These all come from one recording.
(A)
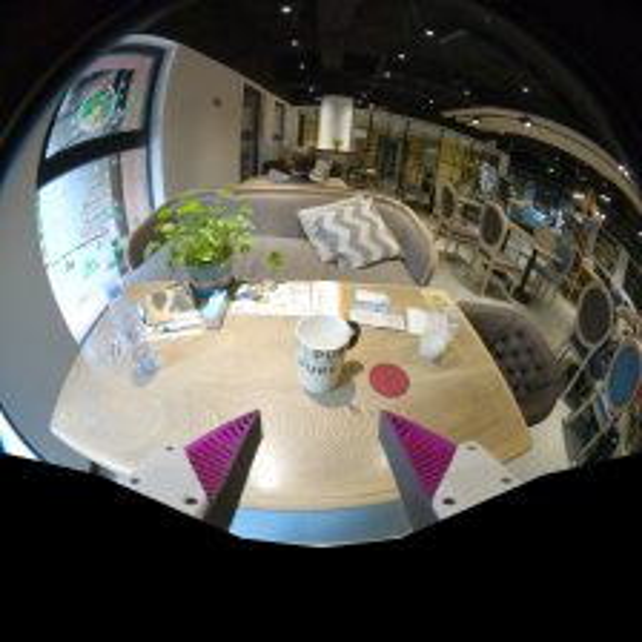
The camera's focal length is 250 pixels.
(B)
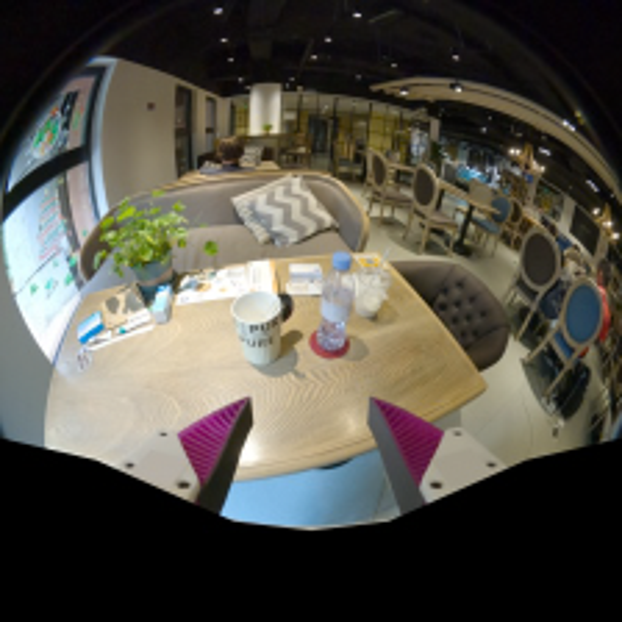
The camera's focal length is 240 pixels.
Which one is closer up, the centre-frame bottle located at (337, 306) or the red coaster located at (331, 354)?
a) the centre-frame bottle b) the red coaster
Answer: a
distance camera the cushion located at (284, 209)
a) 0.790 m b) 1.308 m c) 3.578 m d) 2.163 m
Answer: b
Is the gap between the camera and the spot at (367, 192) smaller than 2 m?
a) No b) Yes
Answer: a
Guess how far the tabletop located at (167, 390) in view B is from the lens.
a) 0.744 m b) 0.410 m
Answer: b
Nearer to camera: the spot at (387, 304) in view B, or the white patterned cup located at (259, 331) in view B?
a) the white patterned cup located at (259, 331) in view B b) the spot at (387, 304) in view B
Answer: a
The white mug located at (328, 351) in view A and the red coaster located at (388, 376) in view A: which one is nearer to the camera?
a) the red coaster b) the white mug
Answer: b
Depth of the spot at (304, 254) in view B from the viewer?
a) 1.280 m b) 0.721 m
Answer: a
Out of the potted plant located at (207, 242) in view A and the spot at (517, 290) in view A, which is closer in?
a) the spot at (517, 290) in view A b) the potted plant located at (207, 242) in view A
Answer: b
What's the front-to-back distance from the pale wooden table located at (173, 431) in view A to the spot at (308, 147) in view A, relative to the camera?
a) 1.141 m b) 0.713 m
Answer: a
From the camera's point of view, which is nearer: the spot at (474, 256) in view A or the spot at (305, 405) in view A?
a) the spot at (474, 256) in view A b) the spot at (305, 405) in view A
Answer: b
